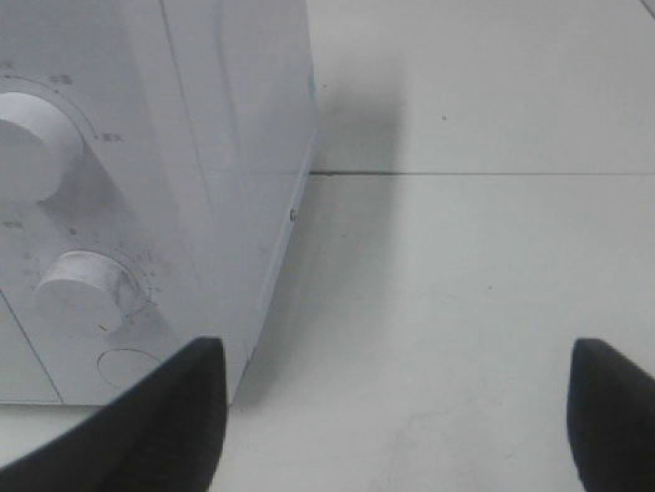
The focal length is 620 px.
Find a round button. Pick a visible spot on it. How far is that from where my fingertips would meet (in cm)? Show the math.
Where the fingertips would meet: pixel (399, 380), depth ≈ 12.0 cm
Round button: pixel (40, 140), depth ≈ 21.7 cm
Ahead = object depth - fingertip depth = 21.7 - 12.0 = 9.7 cm
Right of the fingertips ≈ -12.4 cm
Down from the fingertips ≈ -5.8 cm
Distance = √(ahead² + right² + down²) = √(9.7² + (-12.4)² + (-5.8)²) = 16.8 cm
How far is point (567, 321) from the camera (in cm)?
40.3
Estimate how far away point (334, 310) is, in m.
0.413
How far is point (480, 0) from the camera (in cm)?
89.2
